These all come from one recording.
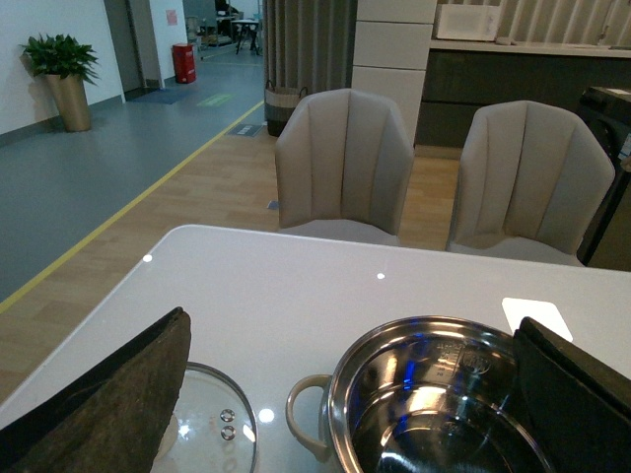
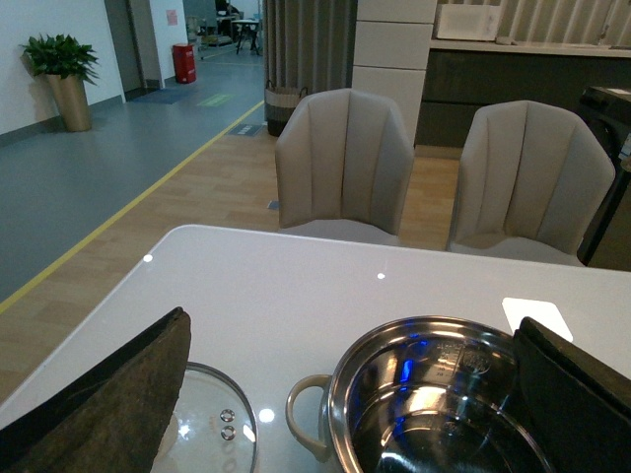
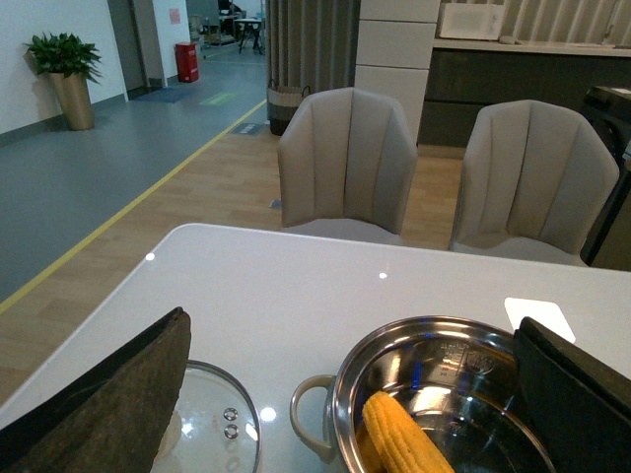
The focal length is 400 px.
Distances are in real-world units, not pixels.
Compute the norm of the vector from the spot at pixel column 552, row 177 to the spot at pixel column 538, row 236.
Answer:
Approximately 223 mm.
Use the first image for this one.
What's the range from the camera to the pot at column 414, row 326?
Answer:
It's about 408 mm away.
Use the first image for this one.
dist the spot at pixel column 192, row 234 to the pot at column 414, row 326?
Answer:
585 mm
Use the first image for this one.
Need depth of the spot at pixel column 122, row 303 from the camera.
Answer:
Around 649 mm.
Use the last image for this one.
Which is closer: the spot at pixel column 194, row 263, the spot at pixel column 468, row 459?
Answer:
the spot at pixel column 468, row 459
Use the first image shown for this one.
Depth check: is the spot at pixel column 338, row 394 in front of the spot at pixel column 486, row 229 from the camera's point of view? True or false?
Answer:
True
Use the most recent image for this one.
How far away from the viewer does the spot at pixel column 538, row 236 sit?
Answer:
Depth: 1416 mm.
